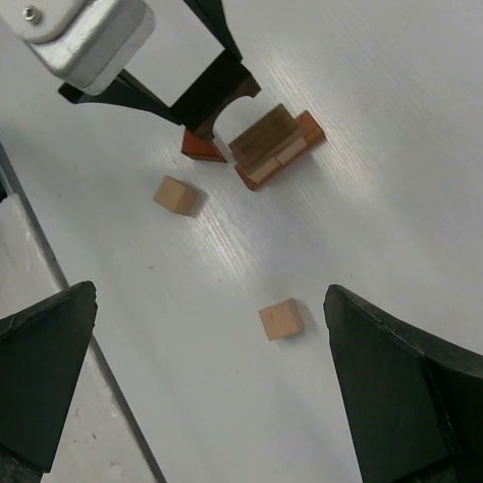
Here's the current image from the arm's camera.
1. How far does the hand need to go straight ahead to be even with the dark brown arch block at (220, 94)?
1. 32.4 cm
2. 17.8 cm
2. 17.8 cm
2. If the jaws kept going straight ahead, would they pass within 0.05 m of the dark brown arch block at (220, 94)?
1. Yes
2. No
1. Yes
